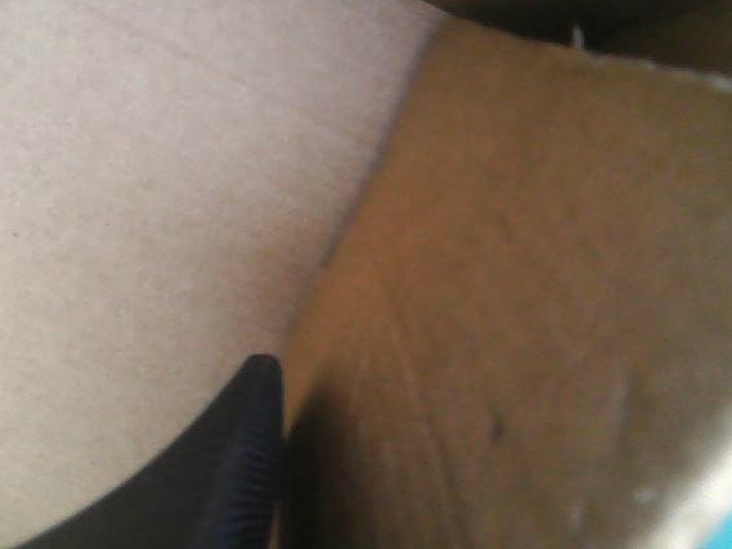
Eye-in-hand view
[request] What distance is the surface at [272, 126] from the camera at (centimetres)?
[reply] Somewhere near 13.0 centimetres.
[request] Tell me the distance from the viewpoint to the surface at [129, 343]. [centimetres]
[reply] Roughly 14.9 centimetres from the viewpoint.
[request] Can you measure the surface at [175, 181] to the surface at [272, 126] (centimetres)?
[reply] The distance is about 2.4 centimetres.
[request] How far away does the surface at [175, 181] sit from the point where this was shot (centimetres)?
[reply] Depth: 13.5 centimetres.
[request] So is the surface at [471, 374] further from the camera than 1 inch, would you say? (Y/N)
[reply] Y
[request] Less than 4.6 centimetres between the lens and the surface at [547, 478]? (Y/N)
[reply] N
